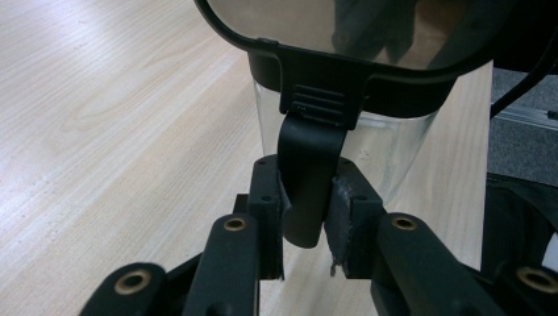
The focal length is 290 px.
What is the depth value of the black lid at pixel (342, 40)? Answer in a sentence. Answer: The distance between the lens and the black lid at pixel (342, 40) is 6.5 cm.
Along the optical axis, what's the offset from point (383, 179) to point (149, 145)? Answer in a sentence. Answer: Along the viewing axis, point (149, 145) lies beyond point (383, 179) by 7.8 cm.
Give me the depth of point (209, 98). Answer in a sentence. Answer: From the lens, point (209, 98) is about 21.2 cm away.
